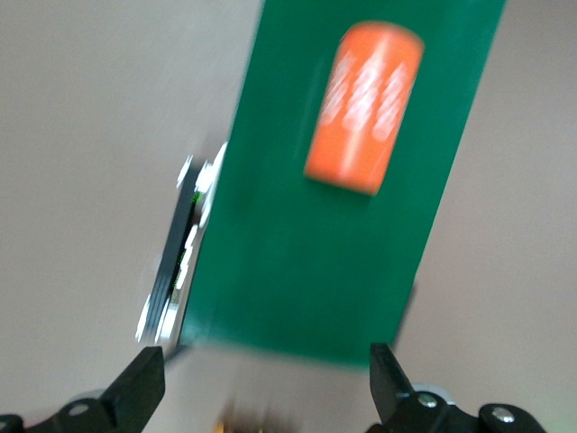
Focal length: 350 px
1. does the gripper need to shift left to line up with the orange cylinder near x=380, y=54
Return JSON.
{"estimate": false}
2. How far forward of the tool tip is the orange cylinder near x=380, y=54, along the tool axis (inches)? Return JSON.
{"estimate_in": 1.9}
